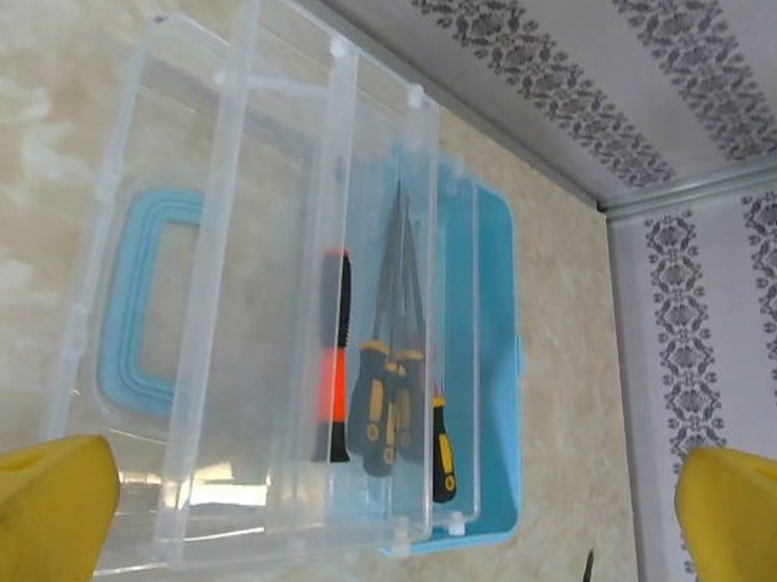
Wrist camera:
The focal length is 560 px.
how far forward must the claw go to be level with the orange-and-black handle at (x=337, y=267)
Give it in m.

About 0.160 m.

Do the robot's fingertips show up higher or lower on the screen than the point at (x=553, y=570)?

Higher.

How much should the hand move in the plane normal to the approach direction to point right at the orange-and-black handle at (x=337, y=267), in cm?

Left by 2.7 cm, then down by 4.1 cm.

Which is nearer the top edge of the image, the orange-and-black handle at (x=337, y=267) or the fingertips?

The orange-and-black handle at (x=337, y=267).

